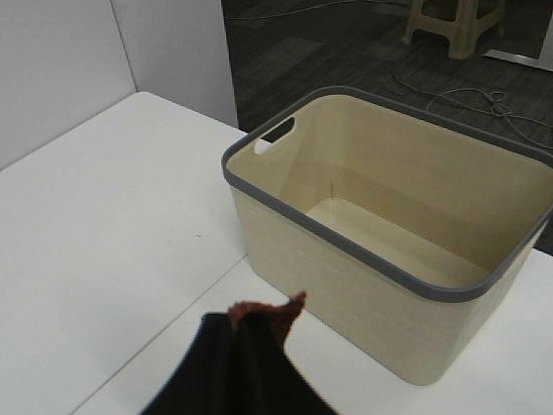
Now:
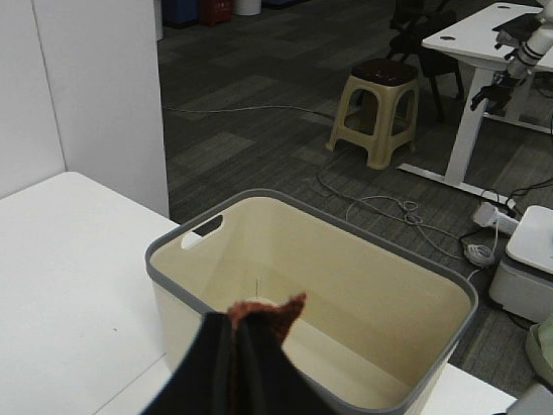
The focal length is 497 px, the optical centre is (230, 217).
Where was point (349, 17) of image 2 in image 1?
out of view
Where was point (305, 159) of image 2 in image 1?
[378, 56]
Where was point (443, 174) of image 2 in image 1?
[536, 57]
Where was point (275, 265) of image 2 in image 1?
[351, 164]
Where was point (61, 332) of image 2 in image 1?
[151, 240]
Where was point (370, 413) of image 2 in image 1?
[449, 292]
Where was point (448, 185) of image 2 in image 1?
[542, 69]
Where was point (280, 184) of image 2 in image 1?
[351, 86]
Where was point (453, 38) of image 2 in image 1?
out of view
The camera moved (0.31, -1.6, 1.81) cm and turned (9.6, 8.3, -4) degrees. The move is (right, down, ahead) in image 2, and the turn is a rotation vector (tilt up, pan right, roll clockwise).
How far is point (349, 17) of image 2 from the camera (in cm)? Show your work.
In image 1: out of view, so can't triangulate
Depth ≈ 560.1 cm
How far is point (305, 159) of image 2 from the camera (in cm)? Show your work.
In image 1: (378, 56)
Lens distortion: small
With the camera's turn undone = (378, 56) rotated by (-9.6, -8.3, 4) degrees = (306, 155)
Shift in y = 155 − 159 = -4 px, too small to triangulate
Depth ≈ 290.5 cm
